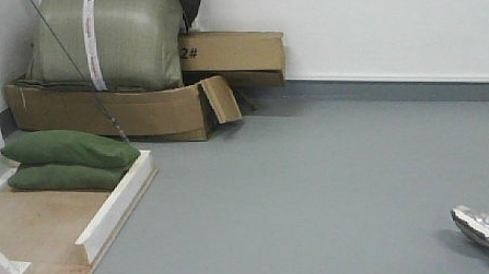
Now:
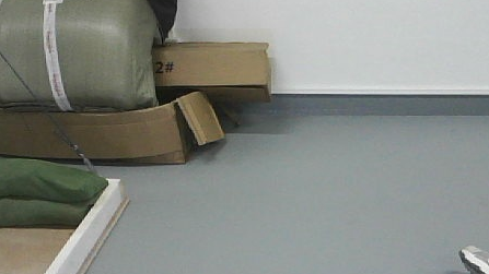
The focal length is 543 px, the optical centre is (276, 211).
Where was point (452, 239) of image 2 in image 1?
[447, 206]
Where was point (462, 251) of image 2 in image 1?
[453, 210]
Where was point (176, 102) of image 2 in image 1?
[200, 83]
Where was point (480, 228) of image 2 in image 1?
[473, 196]
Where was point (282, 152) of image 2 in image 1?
[295, 131]
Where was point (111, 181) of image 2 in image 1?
[142, 152]
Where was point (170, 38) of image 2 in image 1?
[193, 28]
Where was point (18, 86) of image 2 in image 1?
[60, 67]
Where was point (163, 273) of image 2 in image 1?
[190, 228]
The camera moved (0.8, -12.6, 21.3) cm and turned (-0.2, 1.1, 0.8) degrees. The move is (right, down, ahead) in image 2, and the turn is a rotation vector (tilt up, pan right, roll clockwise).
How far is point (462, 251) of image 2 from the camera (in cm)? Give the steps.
In image 1: (453, 210)
Lens distortion: small
Without the rotation = (453, 210) rotated by (0.2, -1.1, -0.8) degrees = (441, 206)
Disparity in y = 206 − 251 = -45 px
Pixels from centre = 206 − 211 = -5 px
Depth = (focal length × move down − pixels from centre × move ahead) ÷ disparity = (543 × (-12.6) − (-5) × 21.3) ÷ (-45) = (-6841.8 − (-106.5)) ÷ (-45) = -6735.3 ÷ (-45) = 149.7 cm
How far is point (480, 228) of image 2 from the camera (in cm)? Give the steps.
In image 1: (473, 196)
Lens distortion: small
Without the rotation = (473, 196) rotated by (0.2, -1.1, -0.8) degrees = (461, 192)
Disparity in y = 192 − 228 = -36 px
Pixels from centre = 192 − 211 = -19 px
Depth = (focal length × move down − pixels from centre × move ahead) ÷ disparity = (543 × (-12.6) − (-19) × 21.3) ÷ (-36) = (-6841.8 − (-404.7)) ÷ (-36) = -6437.1 ÷ (-36) = 178.8 cm
